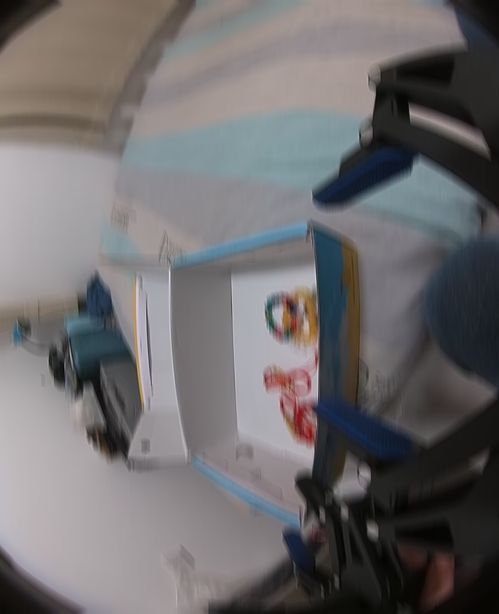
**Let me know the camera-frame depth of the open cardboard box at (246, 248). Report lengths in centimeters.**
~24.0 centimetres

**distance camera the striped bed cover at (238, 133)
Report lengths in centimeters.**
~39.5 centimetres

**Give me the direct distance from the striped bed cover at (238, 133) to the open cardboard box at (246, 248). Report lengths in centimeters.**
~32.6 centimetres

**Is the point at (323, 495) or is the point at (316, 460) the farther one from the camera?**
The point at (316, 460)

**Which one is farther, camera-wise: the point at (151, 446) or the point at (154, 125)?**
The point at (154, 125)

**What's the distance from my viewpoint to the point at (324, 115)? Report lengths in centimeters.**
~26.4 centimetres

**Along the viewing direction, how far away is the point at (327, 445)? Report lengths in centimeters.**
~19.7 centimetres

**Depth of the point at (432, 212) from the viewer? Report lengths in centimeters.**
~19.4 centimetres

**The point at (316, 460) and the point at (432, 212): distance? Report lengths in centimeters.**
~29.1 centimetres

